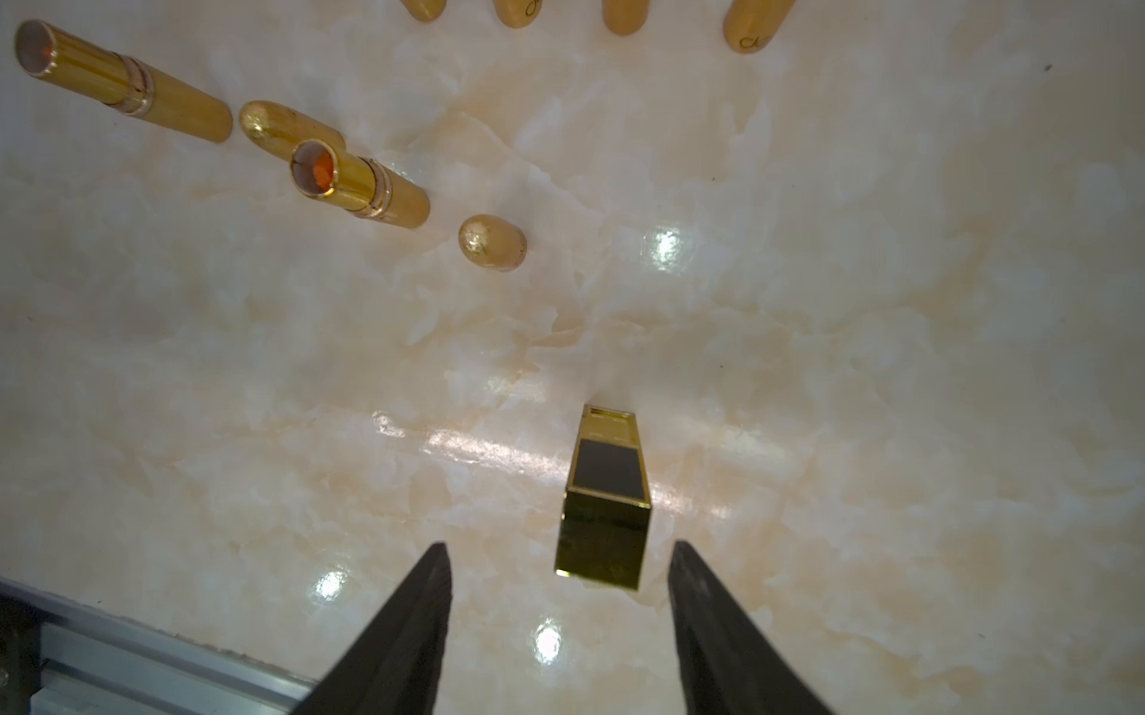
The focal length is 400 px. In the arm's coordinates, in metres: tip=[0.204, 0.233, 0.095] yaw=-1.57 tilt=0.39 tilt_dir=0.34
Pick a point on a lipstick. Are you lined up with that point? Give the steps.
Lipstick: at (602, 502)
Spot straight below the gripper: (567, 547)
Error right in the image ≈ 0.009 m
Error up in the image ≈ 0.012 m
Image right, in the arm's axes = (cos(yaw), sin(yaw)) = (cos(-1.57), sin(-1.57)) = (0.001, -1.000)
Image up, in the arm's axes = (-sin(yaw), cos(yaw)) = (1.000, 0.001)
Move = error right × image right + error up × image up = 0.009 × (0.001, -1.000) + 0.012 × (1.000, 0.001) = (0.012, -0.009) m
Goal = tip + move = (0.204, 0.233) + (0.012, -0.009) = (0.216, 0.224) m
Length of the move = √(0.012² + (-0.009)²) = 0.015 m
Lined up (within 0.02 m)? 0.015 < 0.02, so yes
